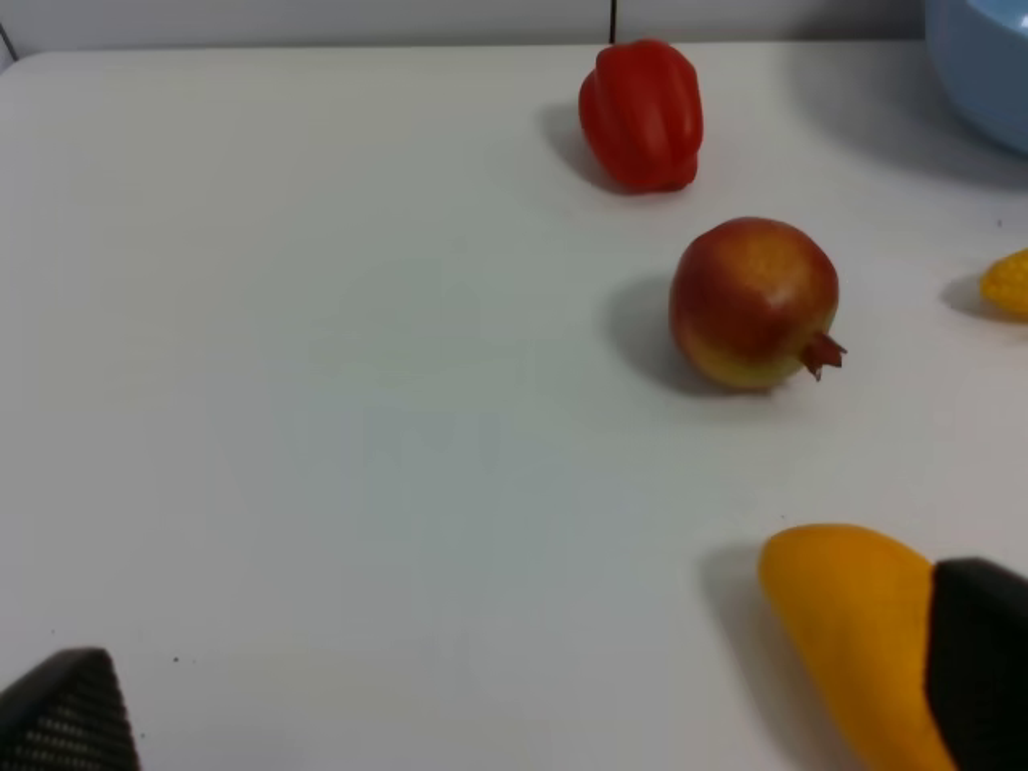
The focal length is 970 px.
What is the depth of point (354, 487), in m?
0.43
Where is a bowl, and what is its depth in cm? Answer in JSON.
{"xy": [975, 36], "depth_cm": 51.7}
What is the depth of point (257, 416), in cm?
45.5
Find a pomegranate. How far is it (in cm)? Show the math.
Pixel: (755, 289)
Opposite edges: (746, 217), (762, 390)
Size in pixels = sqrt((762 - 746)**2 + (390 - 217)**2) = 174 px
Physical size ~ 7.7 cm
Distance from the camera = focal length * physical size / size in pixels = 970 * 7.7 / 174 = 42.9 cm
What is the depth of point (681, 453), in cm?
43.4
